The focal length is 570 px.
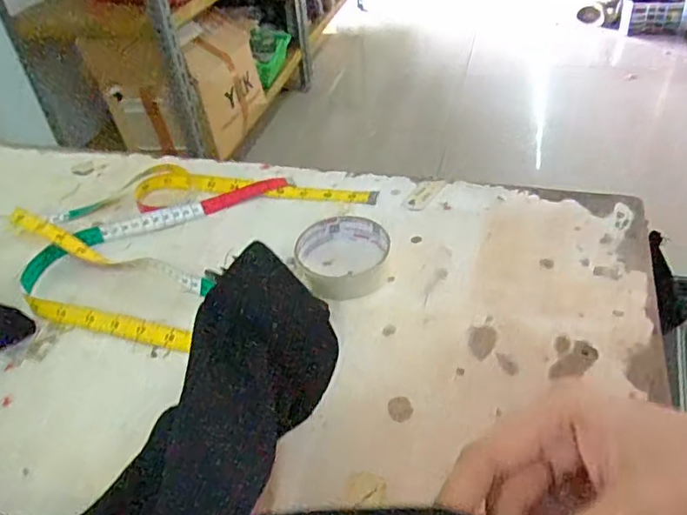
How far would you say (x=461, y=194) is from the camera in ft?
1.796

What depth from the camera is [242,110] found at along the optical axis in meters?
1.771

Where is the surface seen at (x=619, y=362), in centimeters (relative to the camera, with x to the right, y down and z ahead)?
(19.1, 7.3, 39.4)

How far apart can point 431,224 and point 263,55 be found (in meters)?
1.728

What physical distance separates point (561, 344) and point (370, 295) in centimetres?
14.9

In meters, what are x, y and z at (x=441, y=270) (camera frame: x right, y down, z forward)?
(0.082, 0.011, 0.478)

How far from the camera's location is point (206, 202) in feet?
1.890

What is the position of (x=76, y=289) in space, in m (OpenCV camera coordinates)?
(-0.233, 0.028, 0.497)

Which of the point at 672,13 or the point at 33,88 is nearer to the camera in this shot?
the point at 33,88

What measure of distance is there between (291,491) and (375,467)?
0.053m

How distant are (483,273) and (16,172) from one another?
1.804ft

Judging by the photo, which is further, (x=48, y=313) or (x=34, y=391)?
(x=48, y=313)

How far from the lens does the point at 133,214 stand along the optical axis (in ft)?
1.843

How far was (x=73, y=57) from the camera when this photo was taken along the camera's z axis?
5.103 ft

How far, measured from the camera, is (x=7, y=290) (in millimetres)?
493

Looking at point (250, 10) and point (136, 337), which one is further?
point (250, 10)

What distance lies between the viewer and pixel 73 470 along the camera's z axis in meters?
0.371

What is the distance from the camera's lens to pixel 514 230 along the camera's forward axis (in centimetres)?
50.8

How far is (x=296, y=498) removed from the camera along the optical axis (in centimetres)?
33.9

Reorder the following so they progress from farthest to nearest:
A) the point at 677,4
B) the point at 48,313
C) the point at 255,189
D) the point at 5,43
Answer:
the point at 677,4 → the point at 5,43 → the point at 255,189 → the point at 48,313

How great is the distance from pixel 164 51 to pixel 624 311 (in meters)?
1.428

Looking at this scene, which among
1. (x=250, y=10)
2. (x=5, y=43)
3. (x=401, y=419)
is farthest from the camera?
(x=250, y=10)

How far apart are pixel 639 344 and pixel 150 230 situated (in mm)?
434
